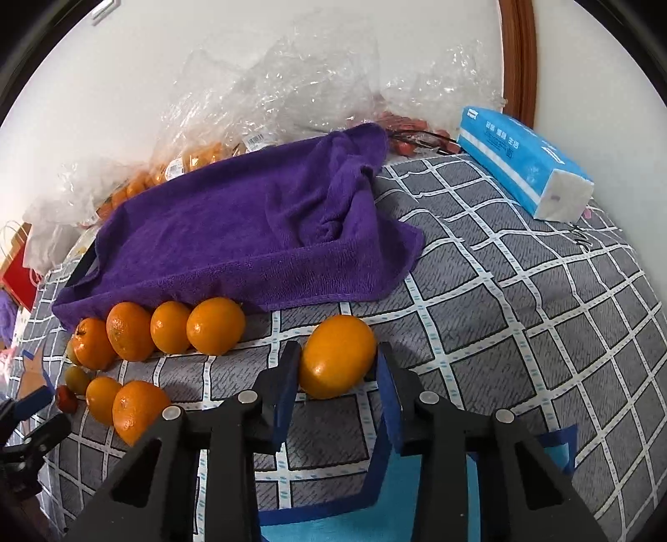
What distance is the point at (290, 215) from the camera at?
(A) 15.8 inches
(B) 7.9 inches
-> B
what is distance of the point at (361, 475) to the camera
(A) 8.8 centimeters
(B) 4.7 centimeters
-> A
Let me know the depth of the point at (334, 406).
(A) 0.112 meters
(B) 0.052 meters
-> A
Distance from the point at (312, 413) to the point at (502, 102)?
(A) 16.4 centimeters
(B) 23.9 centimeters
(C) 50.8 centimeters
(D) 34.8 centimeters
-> C
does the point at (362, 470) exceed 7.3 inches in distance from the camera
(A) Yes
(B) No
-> B
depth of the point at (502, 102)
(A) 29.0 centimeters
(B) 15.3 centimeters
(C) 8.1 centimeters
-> A
